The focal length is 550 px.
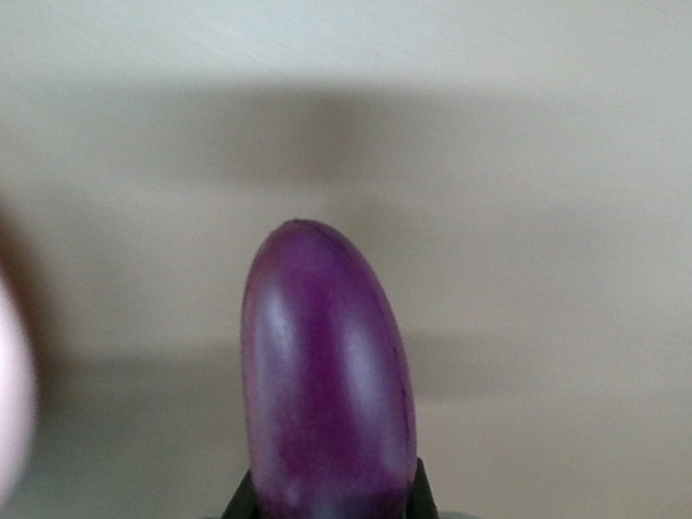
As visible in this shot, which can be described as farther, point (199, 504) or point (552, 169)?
point (199, 504)

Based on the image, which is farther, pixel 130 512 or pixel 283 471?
pixel 130 512

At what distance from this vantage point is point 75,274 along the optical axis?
0.656 feet

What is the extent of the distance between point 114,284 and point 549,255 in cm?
16.6

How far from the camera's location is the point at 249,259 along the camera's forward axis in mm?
204

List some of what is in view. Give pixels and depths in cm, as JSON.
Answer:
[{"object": "eggplant", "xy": [327, 390], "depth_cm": 10.6}]

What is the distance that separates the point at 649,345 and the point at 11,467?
27.2 centimetres

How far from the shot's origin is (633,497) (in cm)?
25.7

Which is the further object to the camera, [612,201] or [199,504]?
[199,504]

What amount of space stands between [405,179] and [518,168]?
0.04 metres

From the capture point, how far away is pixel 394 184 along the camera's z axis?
19.9 cm

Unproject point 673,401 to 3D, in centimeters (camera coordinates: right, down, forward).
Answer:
(15.1, 6.5, 24.0)

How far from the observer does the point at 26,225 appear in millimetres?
193

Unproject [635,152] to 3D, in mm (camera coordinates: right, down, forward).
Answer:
(109, -40, 201)

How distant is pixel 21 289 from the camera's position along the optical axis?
0.658 ft

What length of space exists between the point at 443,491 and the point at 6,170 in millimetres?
219

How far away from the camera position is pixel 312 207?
0.655ft

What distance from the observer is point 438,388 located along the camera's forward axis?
22.9 cm
